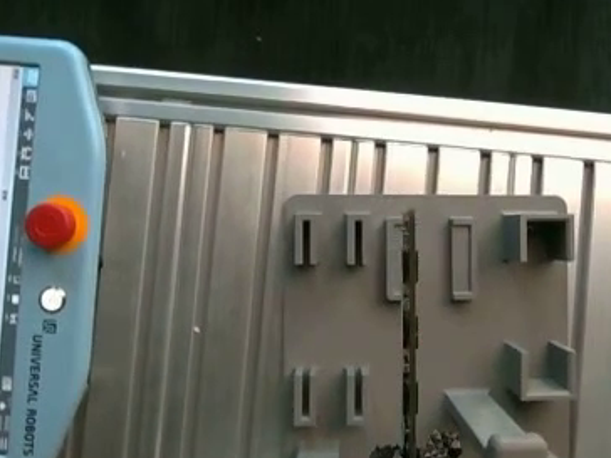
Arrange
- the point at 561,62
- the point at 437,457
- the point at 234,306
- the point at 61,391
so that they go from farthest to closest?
the point at 561,62 > the point at 234,306 > the point at 61,391 > the point at 437,457

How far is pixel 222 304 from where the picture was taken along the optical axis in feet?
1.607

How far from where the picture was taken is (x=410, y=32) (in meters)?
1.281

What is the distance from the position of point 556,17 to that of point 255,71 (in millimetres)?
608

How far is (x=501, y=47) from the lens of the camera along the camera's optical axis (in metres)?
1.274

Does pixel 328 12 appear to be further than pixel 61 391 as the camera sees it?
Yes

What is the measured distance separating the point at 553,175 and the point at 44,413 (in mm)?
390

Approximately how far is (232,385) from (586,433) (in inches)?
10.36

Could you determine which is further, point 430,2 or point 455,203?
point 430,2

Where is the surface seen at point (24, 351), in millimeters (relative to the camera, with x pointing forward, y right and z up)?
(457, -183, -80)

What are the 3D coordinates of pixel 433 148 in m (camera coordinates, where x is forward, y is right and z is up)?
(0.488, 0.096, 0.060)

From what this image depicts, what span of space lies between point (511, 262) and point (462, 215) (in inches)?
1.94

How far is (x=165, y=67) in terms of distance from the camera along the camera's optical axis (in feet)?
4.295

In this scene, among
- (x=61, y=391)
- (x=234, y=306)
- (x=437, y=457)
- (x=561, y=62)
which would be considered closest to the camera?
(x=437, y=457)

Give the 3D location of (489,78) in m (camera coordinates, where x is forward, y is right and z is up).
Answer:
(1.274, 0.362, 0.298)

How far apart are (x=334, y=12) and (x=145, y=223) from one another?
0.917m

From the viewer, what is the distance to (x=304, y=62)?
4.234ft

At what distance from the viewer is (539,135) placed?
483mm

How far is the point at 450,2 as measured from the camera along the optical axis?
1.279 meters

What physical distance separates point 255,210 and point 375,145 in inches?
3.92

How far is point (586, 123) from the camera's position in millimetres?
480

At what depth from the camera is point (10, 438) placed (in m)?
0.459

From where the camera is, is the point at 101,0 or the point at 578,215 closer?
the point at 578,215
